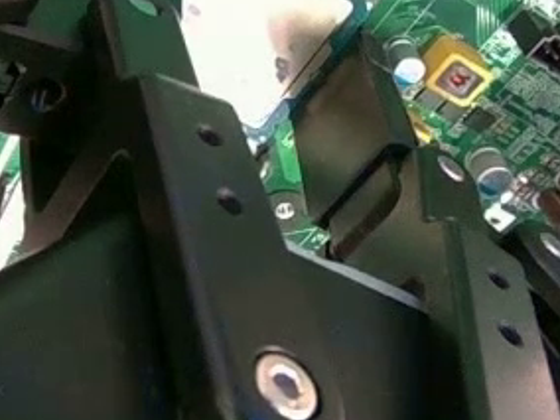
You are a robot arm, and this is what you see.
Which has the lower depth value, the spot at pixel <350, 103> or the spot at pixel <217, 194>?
spot at pixel <217, 194>
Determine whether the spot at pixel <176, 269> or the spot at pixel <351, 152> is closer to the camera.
spot at pixel <176, 269>
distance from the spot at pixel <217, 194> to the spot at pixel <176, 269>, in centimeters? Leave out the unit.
1.3
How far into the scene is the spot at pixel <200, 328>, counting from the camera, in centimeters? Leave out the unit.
7.0
